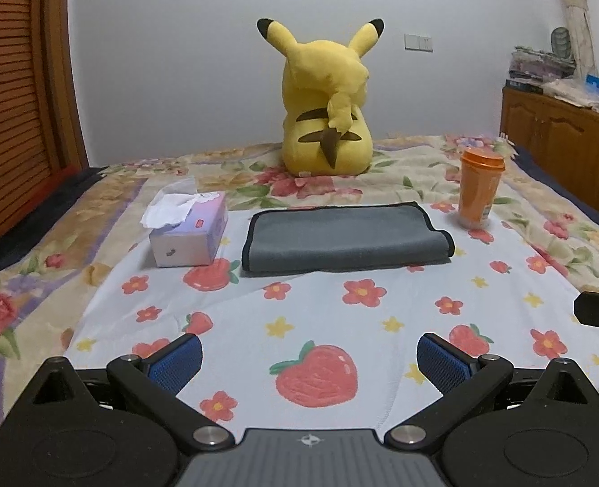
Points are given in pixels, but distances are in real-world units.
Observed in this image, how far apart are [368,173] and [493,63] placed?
157.3 cm

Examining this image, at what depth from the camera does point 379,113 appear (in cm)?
179.0

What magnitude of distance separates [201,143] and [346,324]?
5.593ft

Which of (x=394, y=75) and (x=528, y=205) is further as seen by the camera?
(x=394, y=75)

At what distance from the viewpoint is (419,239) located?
0.478 metres

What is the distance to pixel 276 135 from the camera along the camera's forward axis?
180.3 centimetres

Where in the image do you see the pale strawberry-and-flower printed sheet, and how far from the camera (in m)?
(353, 321), 0.371 m

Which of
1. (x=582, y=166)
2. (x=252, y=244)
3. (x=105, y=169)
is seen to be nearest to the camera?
(x=252, y=244)

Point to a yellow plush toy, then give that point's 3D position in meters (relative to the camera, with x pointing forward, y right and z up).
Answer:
(329,98), at (0.762, 0.071, 0.355)

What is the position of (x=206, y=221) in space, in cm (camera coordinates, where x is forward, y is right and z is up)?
(48.0, -13.6, 3.2)

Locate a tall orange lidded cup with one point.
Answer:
[480, 190]

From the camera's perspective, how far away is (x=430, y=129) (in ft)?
6.045

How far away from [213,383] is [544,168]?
1896mm

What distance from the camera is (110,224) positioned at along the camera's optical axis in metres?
0.638

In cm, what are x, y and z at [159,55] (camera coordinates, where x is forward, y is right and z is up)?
(152.3, -77.7, 104.0)

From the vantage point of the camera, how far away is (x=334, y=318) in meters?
0.377

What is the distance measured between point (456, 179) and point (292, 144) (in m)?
0.450

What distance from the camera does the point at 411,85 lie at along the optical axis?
1.701m

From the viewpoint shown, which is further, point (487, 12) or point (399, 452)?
point (487, 12)

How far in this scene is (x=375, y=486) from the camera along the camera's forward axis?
0.044 m
